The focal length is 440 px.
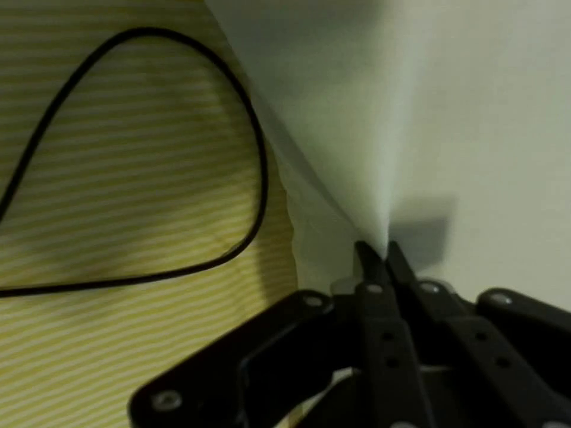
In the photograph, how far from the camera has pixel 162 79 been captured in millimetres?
280

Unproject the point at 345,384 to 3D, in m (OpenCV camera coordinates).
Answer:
(0.012, 0.035, 0.090)

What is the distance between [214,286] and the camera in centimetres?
33.6

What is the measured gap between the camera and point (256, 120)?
31.6 cm

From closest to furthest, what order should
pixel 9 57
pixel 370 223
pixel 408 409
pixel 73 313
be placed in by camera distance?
1. pixel 408 409
2. pixel 370 223
3. pixel 9 57
4. pixel 73 313

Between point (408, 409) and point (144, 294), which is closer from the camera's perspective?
point (408, 409)

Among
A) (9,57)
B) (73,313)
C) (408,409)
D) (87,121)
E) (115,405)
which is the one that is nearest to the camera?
(408,409)

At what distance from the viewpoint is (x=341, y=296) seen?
13.2 cm

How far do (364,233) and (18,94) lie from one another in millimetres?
207

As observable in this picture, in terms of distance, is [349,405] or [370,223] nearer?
[349,405]

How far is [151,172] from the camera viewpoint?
0.292m

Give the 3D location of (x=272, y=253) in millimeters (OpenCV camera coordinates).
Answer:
(-11, 32, 353)

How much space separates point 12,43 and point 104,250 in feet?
0.422

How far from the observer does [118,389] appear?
1.053ft

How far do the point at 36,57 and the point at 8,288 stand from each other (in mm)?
136

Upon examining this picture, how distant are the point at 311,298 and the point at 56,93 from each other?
0.213 metres

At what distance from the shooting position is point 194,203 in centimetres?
31.1

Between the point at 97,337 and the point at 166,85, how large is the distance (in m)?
0.176

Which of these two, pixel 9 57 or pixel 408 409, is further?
pixel 9 57

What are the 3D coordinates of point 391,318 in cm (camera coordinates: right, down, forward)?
(2.6, 2.6, 10.6)

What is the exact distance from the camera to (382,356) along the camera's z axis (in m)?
0.090

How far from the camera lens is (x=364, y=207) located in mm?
166

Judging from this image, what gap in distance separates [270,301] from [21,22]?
0.824 ft
